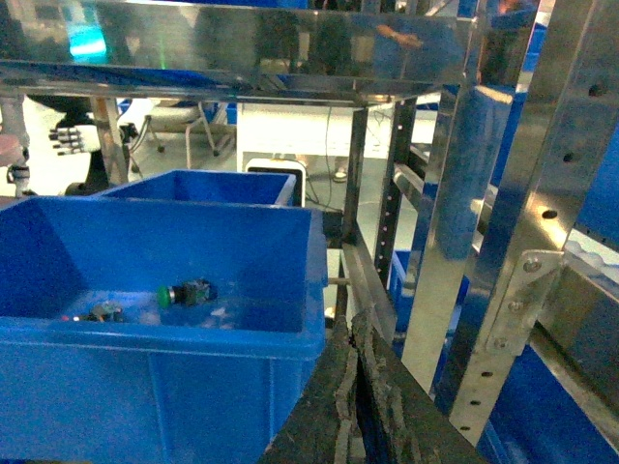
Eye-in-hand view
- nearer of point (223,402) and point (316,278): point (223,402)
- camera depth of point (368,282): 806mm
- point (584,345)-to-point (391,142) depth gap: 607mm
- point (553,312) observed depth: 361mm
